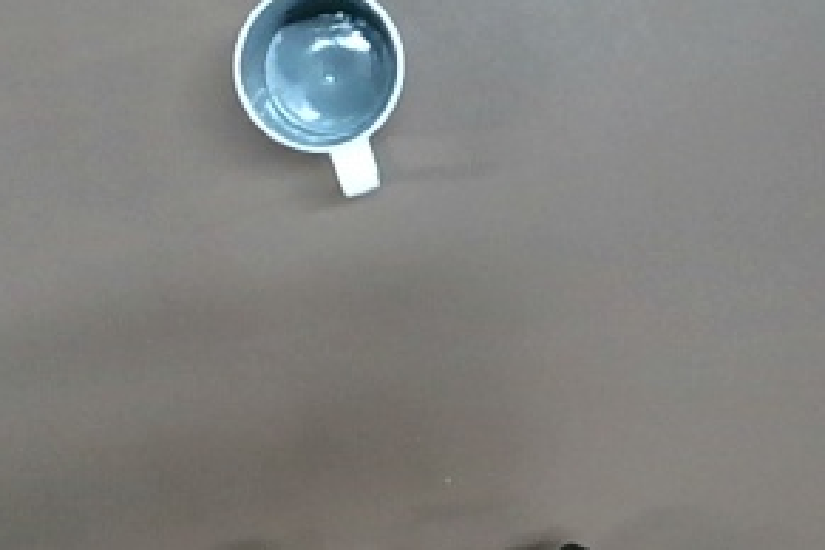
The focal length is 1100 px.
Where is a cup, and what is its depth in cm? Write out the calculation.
Location: (321, 58)
Opposite edges: (237, 63), (394, 101)
Size in the image = √((394 − 237)² + (101 − 63)²) = 162 px
Actual size ≈ 9.0 cm
Distance from the camera = focal length × actual size ÷ size in the image = 1100 × 9.0 ÷ 162 = 61.1 cm
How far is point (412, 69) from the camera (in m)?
0.620
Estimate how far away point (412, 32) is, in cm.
61.7
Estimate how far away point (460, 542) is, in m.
0.656
